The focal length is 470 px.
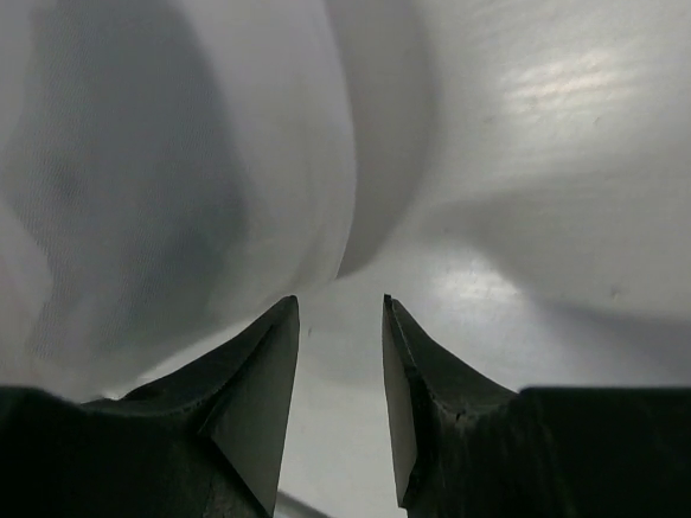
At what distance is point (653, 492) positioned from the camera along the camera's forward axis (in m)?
0.029

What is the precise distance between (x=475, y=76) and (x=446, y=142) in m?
0.025

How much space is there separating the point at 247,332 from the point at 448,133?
0.339 feet

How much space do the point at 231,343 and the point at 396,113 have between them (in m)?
0.116

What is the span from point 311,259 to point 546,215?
0.361 ft

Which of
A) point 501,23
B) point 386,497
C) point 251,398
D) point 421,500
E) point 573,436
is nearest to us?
point 573,436

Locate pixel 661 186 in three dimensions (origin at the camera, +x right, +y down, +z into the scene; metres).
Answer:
(0.088, -0.020, 0.125)

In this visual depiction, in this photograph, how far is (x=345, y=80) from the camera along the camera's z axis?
0.195 metres

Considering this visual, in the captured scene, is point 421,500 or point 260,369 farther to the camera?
point 260,369

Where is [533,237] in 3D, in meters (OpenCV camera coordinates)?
(0.063, -0.007, 0.153)

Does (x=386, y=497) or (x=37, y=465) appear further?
(x=386, y=497)

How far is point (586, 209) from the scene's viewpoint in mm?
140

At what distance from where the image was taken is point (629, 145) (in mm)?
129

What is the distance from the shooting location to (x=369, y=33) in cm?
18.2

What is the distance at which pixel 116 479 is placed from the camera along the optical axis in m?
0.049

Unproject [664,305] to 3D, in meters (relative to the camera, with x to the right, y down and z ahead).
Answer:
(0.092, 0.013, 0.130)

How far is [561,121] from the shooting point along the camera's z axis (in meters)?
0.140

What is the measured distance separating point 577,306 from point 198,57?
177mm

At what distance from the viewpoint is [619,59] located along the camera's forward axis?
0.415 feet

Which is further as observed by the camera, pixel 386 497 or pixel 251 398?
pixel 386 497

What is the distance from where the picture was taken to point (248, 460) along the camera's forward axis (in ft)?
0.290

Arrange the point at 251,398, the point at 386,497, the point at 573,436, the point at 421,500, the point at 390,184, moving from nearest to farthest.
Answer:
the point at 573,436, the point at 421,500, the point at 251,398, the point at 390,184, the point at 386,497

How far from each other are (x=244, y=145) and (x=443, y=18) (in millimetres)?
97
